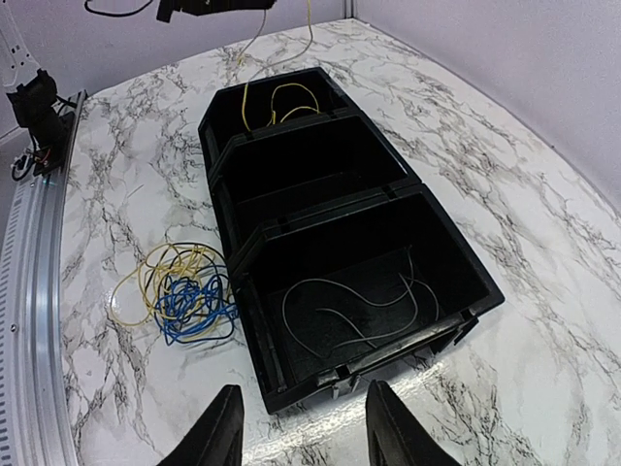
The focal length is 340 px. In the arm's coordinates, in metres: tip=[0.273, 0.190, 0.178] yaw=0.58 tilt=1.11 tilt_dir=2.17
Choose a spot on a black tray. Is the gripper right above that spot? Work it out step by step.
Black tray: pixel (356, 245)
Where the gripper would land: (313, 431)
Gap right in the image ≈ 0.041 m
Gap up in the image ≈ 0.150 m
Image right, in the arm's axes = (cos(yaw), sin(yaw)) = (cos(0.58), sin(0.58)) = (0.836, 0.548)
Image up, in the arm's axes = (-sin(yaw), cos(yaw)) = (-0.548, 0.836)
Move = gap right · image right + gap up · image up = 0.041 · (0.836, 0.548) + 0.150 · (-0.548, 0.836) = (-0.048, 0.148) m
Goal = tip + move = (0.273, 0.190) + (-0.048, 0.148) = (0.225, 0.338) m
Distance to move = √((-0.048)² + 0.148²) = 0.156 m
Lined up (within 0.02 m)? 0.156 ≥ 0.02, so no
